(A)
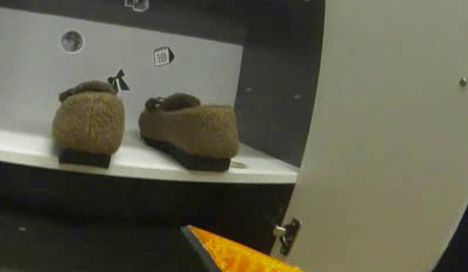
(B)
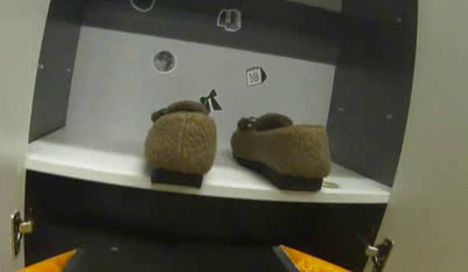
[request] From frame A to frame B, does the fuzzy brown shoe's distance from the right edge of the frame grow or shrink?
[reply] shrink
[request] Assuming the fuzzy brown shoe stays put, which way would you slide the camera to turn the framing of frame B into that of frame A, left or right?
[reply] right
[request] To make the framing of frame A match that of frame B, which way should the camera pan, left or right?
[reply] left
